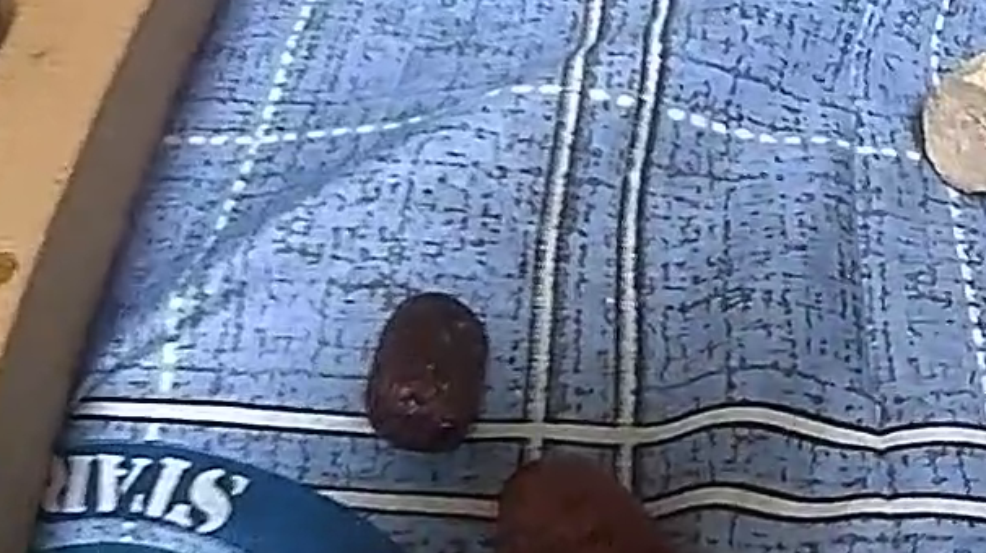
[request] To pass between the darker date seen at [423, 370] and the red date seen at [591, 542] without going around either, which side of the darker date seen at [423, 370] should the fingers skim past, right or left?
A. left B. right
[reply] B
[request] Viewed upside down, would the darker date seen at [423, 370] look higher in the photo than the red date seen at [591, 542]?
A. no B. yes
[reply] A
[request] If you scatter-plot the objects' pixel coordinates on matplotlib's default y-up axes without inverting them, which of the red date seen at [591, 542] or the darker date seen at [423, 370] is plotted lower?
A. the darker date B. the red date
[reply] A
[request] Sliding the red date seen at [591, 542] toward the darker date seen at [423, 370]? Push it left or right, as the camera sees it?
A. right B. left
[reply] B
